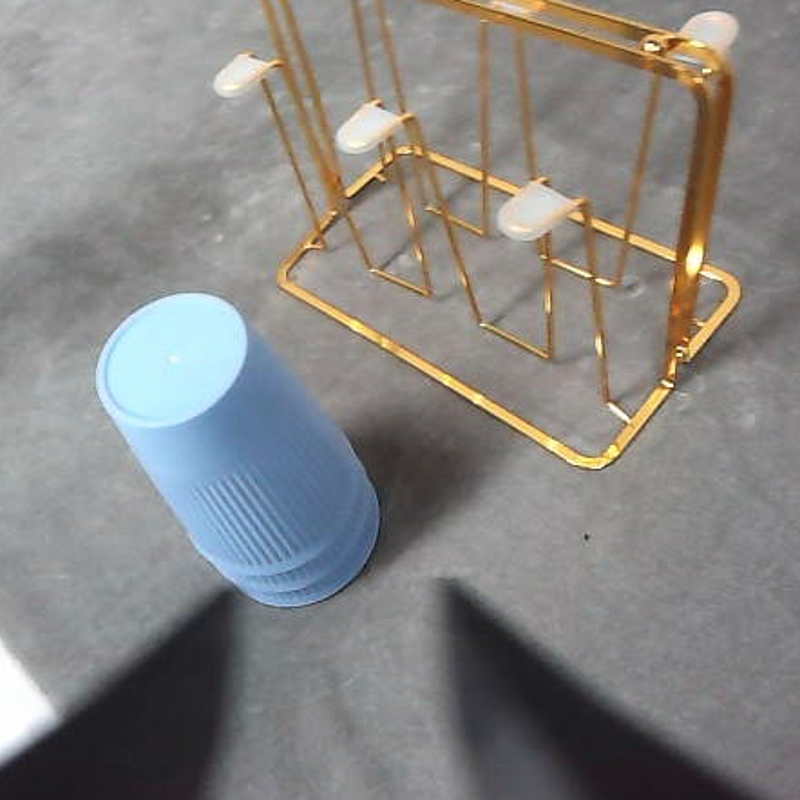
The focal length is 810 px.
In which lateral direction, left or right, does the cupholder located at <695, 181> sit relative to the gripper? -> right
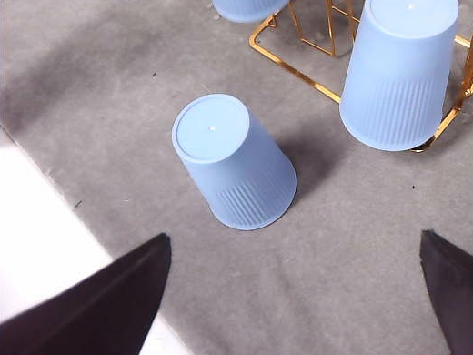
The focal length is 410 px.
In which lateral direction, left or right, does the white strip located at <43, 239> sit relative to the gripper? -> left
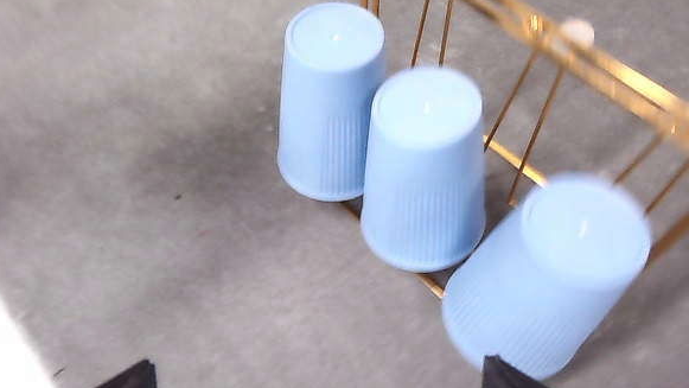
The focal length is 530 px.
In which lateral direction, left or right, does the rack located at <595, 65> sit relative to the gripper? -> right
